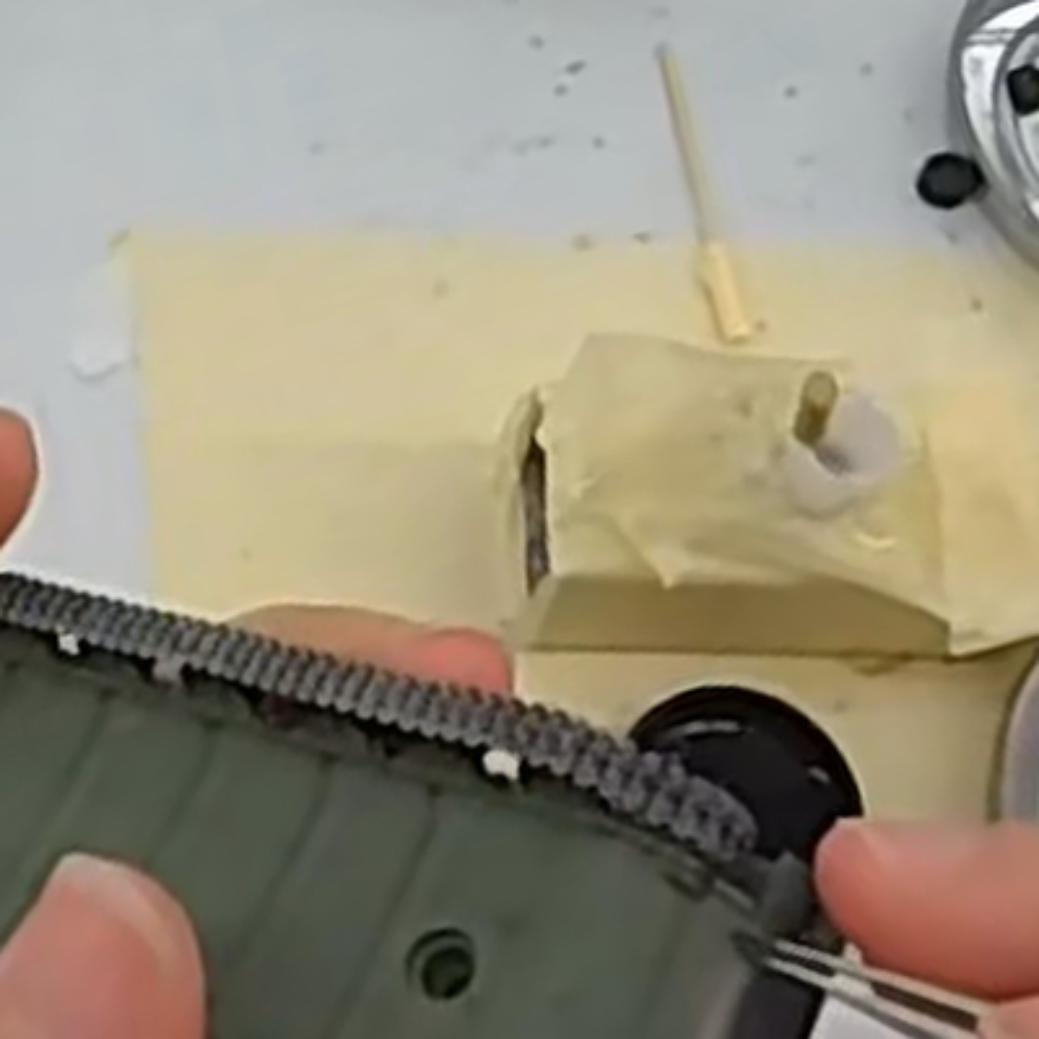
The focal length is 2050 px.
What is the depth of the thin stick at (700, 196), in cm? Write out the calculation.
Endpoints: (656, 56), (740, 347)
Actual span ≈ 5.1 cm
Apparent span = sqrt((740 - 656)^2 + (347 - 56)^2) = 303 px
Depth = focal length * actual span / apparent span = 2050 * 5.1 / 303 = 34.5 cm
